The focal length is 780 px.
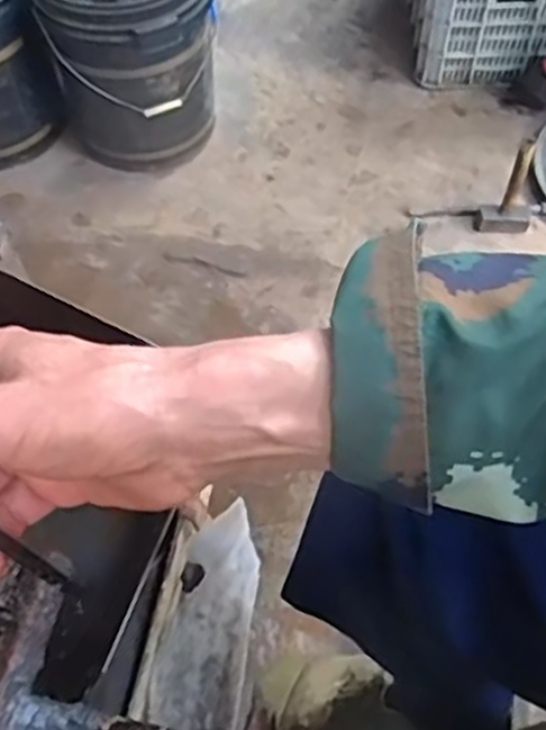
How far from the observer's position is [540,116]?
190.3 cm

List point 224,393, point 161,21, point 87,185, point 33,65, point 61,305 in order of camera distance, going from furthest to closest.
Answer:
point 87,185 > point 33,65 > point 161,21 > point 61,305 > point 224,393

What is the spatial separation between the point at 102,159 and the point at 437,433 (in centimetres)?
168.3

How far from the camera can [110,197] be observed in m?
1.759

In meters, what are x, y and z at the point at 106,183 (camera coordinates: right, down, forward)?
(-0.390, -0.423, 1.798)

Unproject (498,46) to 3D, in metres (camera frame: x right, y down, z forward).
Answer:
(0.526, -0.744, 1.836)

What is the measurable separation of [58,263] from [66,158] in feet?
1.128

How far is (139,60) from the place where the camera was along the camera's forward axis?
60.06 inches

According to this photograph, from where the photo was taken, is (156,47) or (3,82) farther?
(3,82)

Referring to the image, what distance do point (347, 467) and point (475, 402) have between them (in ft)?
0.175

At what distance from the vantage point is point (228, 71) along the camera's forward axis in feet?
6.631

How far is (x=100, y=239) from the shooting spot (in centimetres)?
168.2

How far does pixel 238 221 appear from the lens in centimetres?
170.4

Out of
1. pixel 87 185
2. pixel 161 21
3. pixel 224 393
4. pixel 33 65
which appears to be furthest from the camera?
pixel 87 185

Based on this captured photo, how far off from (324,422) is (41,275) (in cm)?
145.9

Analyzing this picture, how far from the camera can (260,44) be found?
6.818ft

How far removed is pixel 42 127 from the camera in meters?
1.775

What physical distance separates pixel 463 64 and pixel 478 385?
5.937 feet

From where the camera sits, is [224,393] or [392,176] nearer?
[224,393]

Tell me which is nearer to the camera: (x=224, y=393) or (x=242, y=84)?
(x=224, y=393)

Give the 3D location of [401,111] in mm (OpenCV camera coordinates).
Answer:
(310, -612, 1892)

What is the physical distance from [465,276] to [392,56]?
1938 millimetres

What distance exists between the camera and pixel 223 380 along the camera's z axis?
0.898 feet
